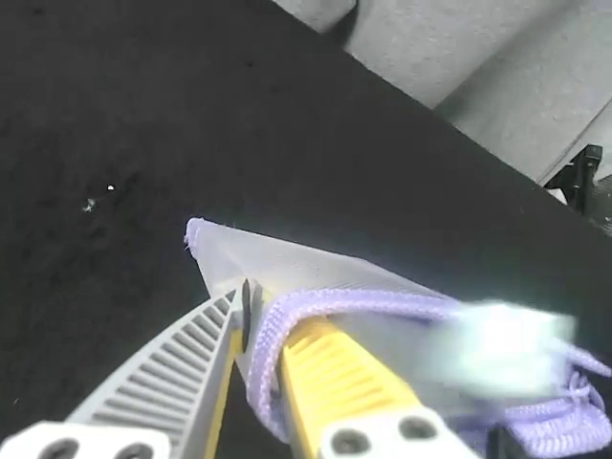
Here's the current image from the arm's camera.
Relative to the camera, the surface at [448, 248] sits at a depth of 35.3 cm.
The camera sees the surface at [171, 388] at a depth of 8.9 cm.
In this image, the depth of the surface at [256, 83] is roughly 35.9 cm.
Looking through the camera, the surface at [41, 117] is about 29.4 cm away.
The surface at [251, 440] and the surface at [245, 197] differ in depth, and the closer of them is the surface at [251, 440].
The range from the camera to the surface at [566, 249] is 39.1 cm.
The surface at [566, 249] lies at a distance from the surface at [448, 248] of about 12.5 cm.
